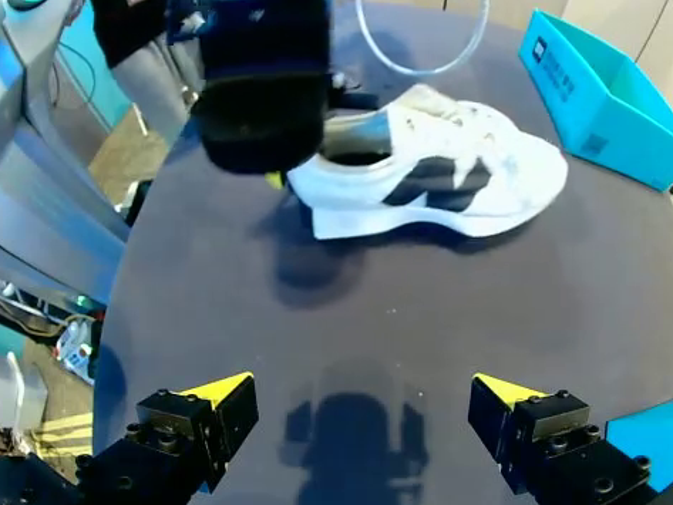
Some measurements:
- Estimate how far from the lens pixel x=263, y=444 is. Answer in a sentence.
- As far as I can tell, pixel x=263, y=444 is 24.1 cm from the camera.
- For this image, determine the depth of pixel x=424, y=214. Answer in a sentence.
- The distance between the camera and pixel x=424, y=214 comes out to 27.2 cm.
- pixel x=305, y=77 or pixel x=512, y=497 nearer to camera
Answer in a sentence.
- From the camera's viewpoint, the closer of pixel x=305, y=77 and pixel x=512, y=497 is pixel x=305, y=77.
- pixel x=433, y=232 vs pixel x=121, y=224, which is further away
Answer in a sentence.
- Of pixel x=433, y=232 and pixel x=121, y=224, the camera is farther from pixel x=121, y=224.
- Is the camera more than 12 cm away from pixel x=325, y=380?
- Yes
